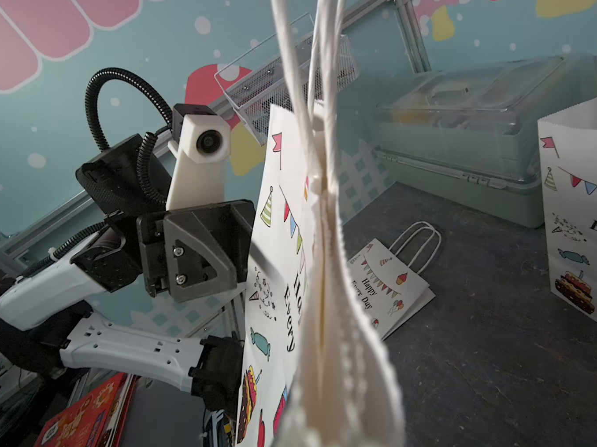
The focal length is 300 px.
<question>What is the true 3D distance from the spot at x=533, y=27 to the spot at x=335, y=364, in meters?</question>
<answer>about 0.688 meters</answer>
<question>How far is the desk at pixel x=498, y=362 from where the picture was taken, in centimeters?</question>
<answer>about 40.0 centimeters</answer>
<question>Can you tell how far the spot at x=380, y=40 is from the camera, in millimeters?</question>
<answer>about 726 millimeters</answer>
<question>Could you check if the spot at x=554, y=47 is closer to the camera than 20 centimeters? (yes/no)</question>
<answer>no</answer>
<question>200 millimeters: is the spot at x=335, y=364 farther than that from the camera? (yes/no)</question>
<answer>no</answer>
